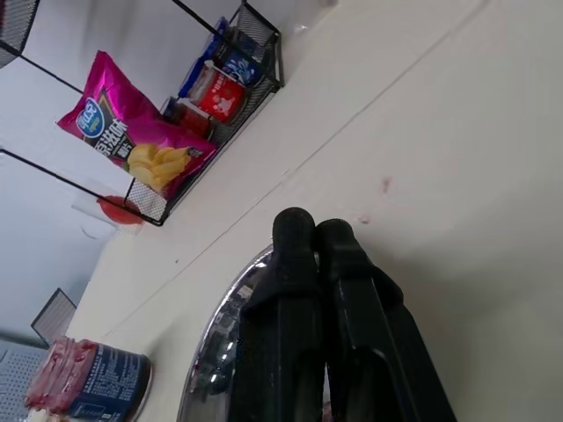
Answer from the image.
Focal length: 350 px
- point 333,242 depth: 0.09 m.
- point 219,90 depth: 0.46 m.
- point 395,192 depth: 0.17 m.
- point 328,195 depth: 0.22 m.
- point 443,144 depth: 0.16 m.
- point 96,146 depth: 0.47 m.
